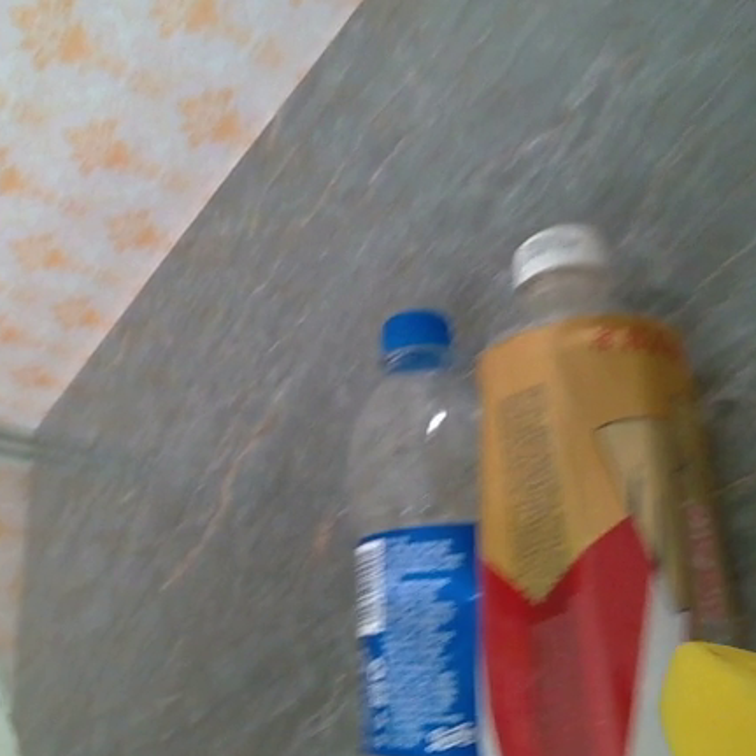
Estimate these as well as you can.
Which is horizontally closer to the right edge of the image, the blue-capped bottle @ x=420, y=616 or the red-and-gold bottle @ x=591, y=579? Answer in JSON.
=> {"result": "the red-and-gold bottle"}
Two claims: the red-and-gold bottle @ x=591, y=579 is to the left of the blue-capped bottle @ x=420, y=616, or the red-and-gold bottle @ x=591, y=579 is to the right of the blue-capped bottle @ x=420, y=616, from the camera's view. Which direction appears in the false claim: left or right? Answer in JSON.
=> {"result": "left"}
